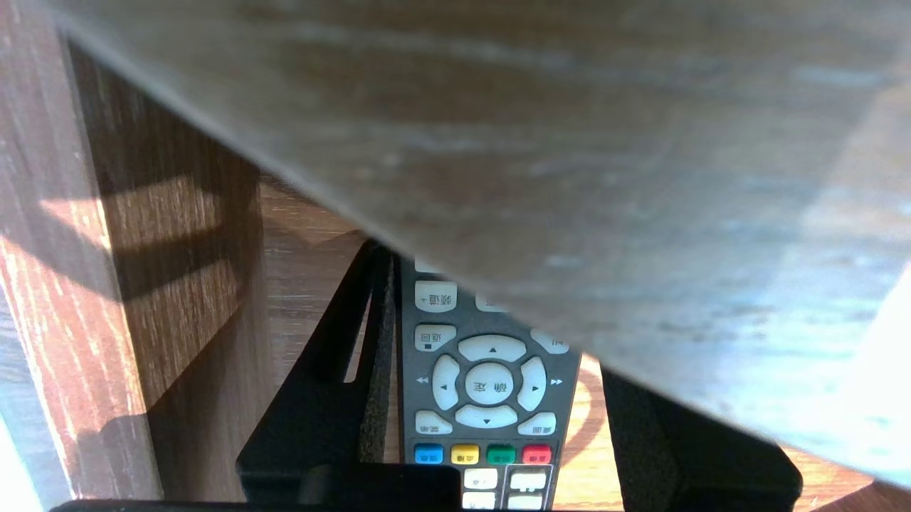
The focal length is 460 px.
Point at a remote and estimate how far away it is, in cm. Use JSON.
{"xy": [487, 398], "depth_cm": 12.7}
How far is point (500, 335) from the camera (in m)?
0.120
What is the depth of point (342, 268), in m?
0.128
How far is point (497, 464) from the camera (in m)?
0.138
